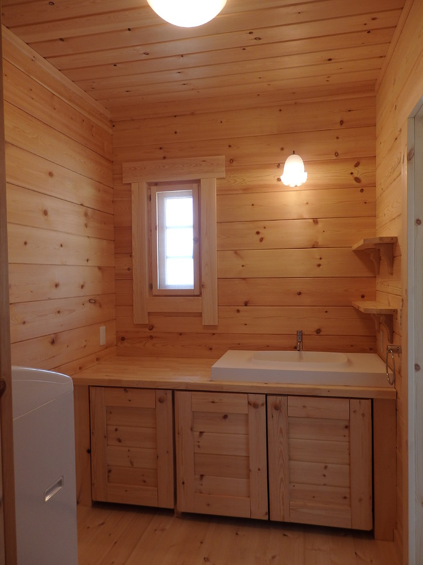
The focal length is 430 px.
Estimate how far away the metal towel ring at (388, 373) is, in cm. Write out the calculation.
Endpoints: (388, 345), (391, 385)
Physical size ~ 18.7 cm
Apparent size = sqrt((391 - 388)**2 + (385 - 345)**2) = 40 px
Depth = focal length * physical size / apparent size = 430 * 18.7 / 40 = 201.0 cm
